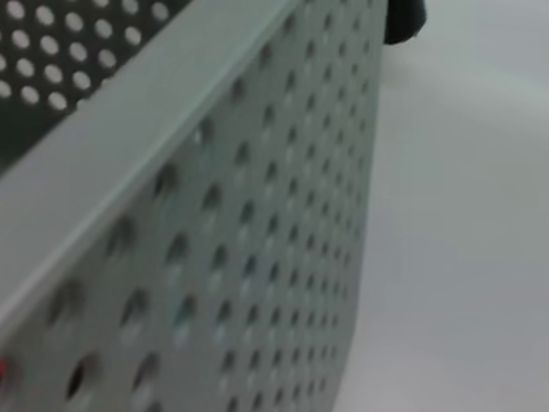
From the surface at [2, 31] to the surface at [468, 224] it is 16.2 cm.
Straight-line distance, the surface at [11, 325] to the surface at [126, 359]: 3.6 cm.
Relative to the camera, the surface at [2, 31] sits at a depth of 29.8 cm.
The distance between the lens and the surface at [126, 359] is 10.6 cm.
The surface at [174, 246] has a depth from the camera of 11.3 cm.
